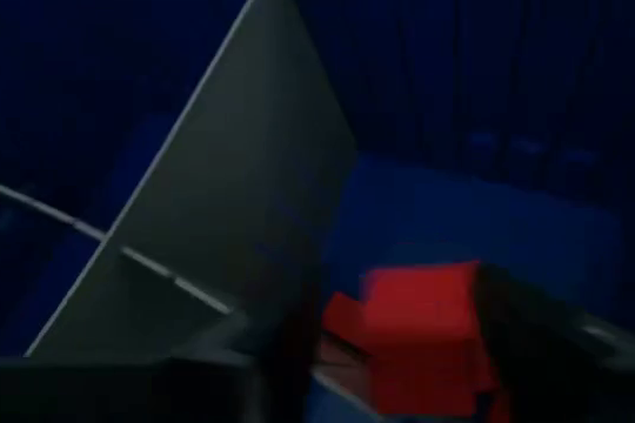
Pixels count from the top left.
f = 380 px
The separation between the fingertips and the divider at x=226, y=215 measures 5 inches.
